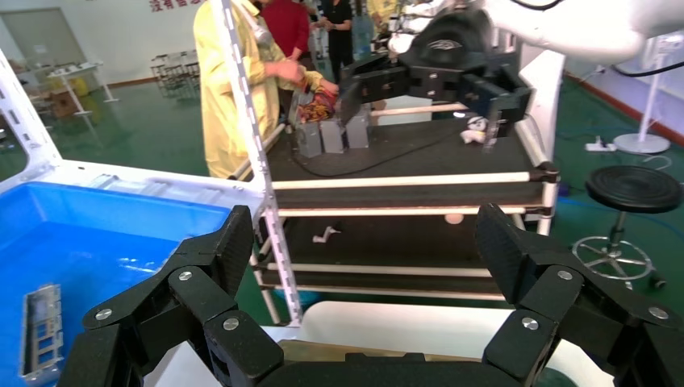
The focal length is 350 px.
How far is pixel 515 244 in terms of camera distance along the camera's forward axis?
0.123 meters

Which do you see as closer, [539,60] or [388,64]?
[388,64]

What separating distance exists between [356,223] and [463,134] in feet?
2.103

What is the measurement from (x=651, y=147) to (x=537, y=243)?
132.69 inches

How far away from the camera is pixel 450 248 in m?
1.437

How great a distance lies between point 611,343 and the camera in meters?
0.095

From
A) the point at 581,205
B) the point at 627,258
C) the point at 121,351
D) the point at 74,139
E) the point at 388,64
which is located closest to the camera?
the point at 121,351

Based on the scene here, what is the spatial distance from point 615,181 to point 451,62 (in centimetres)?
151.8

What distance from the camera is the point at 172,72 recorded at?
5063mm

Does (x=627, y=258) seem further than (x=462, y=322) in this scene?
Yes

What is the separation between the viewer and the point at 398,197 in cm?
114.7

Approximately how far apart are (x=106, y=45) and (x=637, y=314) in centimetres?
624.4

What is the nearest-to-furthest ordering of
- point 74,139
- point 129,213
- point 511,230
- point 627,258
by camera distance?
point 511,230 < point 129,213 < point 627,258 < point 74,139

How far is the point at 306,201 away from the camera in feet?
4.117

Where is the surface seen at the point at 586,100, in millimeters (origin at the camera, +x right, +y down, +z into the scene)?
(2623, -1048, 3739)

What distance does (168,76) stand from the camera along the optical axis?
16.675ft

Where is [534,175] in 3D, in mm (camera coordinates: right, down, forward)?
(543, -64, 991)

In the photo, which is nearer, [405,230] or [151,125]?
[405,230]

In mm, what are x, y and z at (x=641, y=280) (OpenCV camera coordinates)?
(1422, 397, 1654)

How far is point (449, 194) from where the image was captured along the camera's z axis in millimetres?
1090

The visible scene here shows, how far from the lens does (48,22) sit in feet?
15.018

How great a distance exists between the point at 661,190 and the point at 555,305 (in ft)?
5.653

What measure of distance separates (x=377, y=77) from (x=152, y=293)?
247 millimetres
